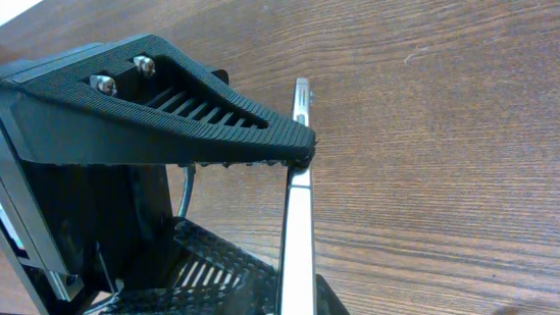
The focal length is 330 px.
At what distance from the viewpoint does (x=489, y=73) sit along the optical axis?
0.226 metres

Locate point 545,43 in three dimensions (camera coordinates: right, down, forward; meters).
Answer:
(0.171, -0.074, 0.211)

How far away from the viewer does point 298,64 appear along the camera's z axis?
1.022 feet

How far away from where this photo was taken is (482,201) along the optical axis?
217 millimetres

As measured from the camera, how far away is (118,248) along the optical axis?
0.480 ft

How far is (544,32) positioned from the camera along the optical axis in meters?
0.213

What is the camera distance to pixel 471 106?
9.01 inches

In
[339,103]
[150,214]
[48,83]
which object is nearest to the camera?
[48,83]

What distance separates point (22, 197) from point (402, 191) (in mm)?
224

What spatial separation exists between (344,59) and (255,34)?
10.8cm

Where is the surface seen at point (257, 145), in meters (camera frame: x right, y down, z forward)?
(-0.006, -0.003, 0.093)

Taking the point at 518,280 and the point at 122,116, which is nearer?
the point at 122,116

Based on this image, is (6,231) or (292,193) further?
(6,231)

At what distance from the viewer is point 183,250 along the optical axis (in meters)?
0.161

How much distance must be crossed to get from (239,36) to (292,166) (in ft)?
0.970

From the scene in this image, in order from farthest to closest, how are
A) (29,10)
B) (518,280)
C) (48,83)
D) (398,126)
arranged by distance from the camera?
1. (29,10)
2. (398,126)
3. (518,280)
4. (48,83)

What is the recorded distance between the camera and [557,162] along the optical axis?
0.653 ft

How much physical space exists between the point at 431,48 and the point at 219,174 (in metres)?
0.224

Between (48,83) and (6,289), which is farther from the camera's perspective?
(6,289)

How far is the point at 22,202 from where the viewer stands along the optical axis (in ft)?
0.319

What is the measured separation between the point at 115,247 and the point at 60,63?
8.5 centimetres

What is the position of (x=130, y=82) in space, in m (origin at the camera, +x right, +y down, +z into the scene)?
(-0.045, -0.023, 0.101)

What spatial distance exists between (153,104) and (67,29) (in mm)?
606
